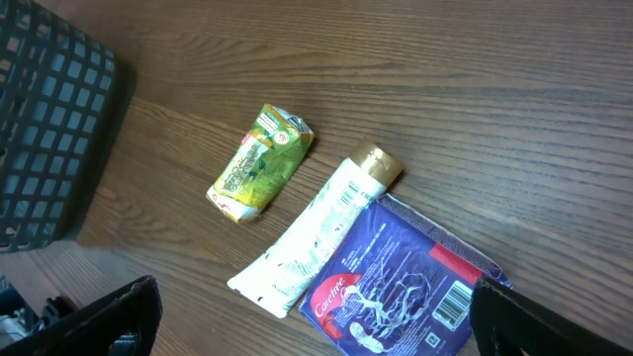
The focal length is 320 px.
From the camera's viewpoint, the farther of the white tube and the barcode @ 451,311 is the white tube.
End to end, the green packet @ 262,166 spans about 13.1 centimetres.
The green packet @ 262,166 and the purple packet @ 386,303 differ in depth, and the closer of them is the purple packet.
